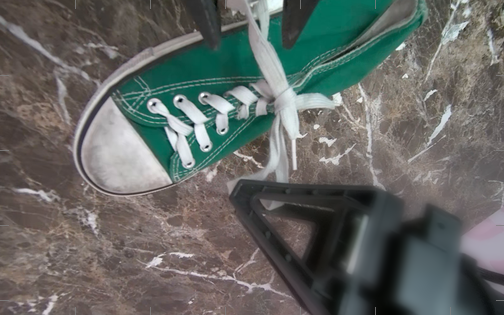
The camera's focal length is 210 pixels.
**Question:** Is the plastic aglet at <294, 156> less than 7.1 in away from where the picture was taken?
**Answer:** no

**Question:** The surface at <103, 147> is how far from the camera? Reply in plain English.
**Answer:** Maybe 5.7 in.

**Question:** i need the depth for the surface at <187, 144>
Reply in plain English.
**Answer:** About 6.1 in.

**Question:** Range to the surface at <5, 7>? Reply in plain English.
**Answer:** Around 5.1 in.

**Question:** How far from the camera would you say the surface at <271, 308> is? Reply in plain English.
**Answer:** It's 14.3 in away.

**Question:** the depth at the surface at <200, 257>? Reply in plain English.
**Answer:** Somewhere near 10.6 in.

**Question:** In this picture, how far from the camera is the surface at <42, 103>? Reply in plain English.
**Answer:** It's roughly 6.2 in from the lens.

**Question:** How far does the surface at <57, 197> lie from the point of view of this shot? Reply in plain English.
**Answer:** 7.6 in, roughly.

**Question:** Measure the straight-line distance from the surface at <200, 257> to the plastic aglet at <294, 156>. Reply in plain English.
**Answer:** About 6.7 in.

